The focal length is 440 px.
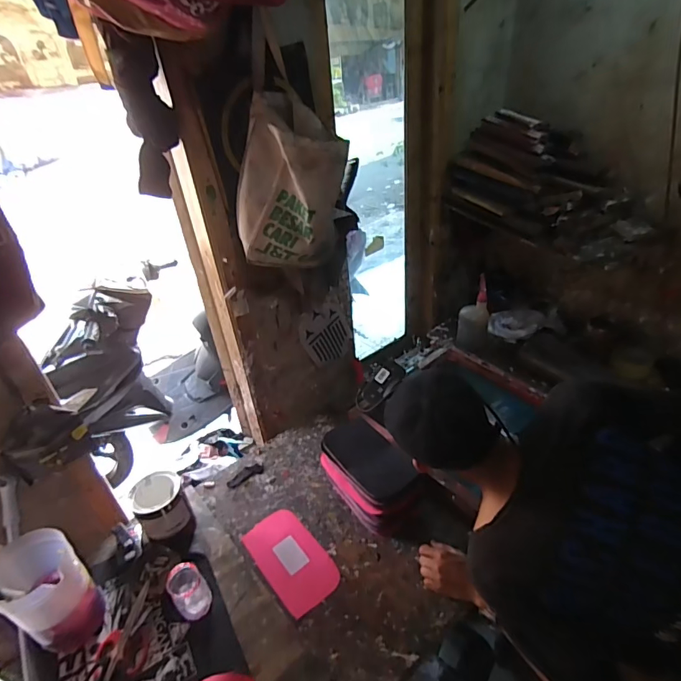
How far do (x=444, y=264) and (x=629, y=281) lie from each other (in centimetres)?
60.0

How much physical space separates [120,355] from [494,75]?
60.51 inches

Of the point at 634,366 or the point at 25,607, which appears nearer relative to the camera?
the point at 25,607

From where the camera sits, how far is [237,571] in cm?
95.6

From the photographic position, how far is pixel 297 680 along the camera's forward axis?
2.561 ft

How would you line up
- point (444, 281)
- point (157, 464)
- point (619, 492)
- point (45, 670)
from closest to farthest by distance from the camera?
1. point (619, 492)
2. point (45, 670)
3. point (444, 281)
4. point (157, 464)

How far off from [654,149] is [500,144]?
1.351 ft

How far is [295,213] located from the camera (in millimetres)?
872

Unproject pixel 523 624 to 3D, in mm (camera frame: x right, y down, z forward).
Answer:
(319, 492, 761)

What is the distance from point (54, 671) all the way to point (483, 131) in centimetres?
164.5

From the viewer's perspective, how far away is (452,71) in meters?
1.23

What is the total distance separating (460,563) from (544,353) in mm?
944

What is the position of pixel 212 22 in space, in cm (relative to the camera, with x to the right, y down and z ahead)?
(-23.7, -59.1, 82.0)

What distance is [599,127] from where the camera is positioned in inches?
51.47

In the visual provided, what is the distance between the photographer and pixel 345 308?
1366mm

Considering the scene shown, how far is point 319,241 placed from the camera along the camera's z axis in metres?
0.89

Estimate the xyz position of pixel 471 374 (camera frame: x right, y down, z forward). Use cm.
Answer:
(41.8, 10.7, 139.2)

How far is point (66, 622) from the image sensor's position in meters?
0.83

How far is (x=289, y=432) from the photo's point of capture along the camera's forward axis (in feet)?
4.25

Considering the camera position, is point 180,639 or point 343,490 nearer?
point 180,639

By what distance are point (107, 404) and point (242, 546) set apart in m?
0.83

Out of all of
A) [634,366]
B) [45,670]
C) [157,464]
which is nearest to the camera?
[45,670]
